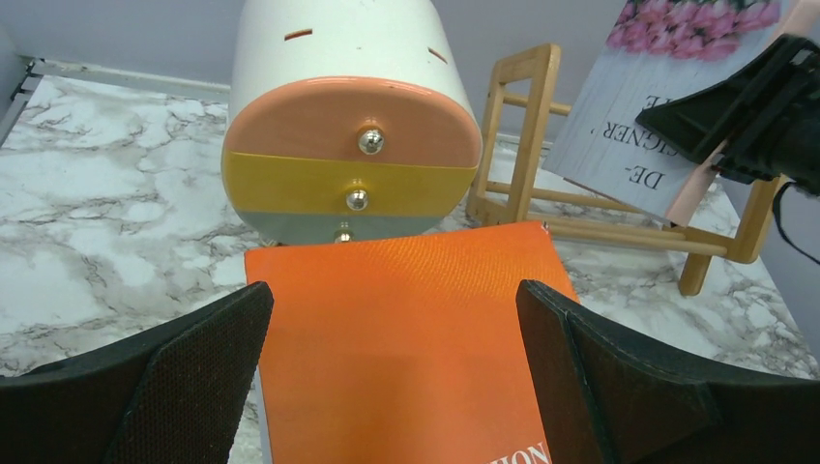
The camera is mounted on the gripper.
**Question:** How far to the side of the end effector does the plant-cover book at column 682, row 43 lie? Round it.
**Answer:** Right: 25 centimetres.

**Question:** What's the distance to the plant-cover book at column 682, row 43 from the camera position? Round it.
**Answer:** 37 centimetres.

**Question:** Is the orange book at column 394, row 377 inside 8 centimetres of the manipulator's finger tips?
**Answer:** Yes.

